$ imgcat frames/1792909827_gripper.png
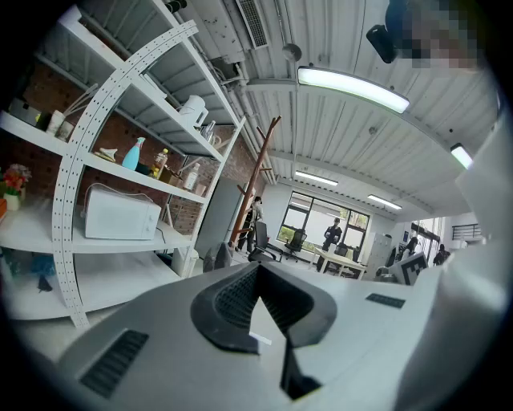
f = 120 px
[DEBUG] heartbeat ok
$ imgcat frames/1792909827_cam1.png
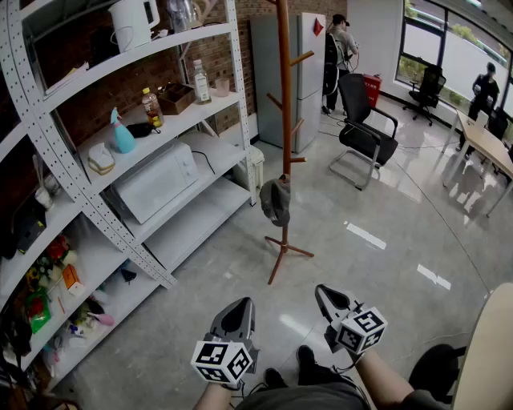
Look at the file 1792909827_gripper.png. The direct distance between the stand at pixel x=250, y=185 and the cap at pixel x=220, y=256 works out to 0.40 m.
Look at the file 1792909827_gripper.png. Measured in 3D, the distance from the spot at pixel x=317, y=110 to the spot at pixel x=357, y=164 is 1.63 m.
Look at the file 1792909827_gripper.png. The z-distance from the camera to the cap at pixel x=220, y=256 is 0.54 m.
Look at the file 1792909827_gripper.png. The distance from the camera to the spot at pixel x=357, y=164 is 2.22 m.
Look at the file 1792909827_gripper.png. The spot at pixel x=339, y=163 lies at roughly 2.48 m from the camera.
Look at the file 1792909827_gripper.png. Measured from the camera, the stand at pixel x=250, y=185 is 0.67 m away.
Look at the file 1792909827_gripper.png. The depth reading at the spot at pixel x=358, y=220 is 3.79 m.
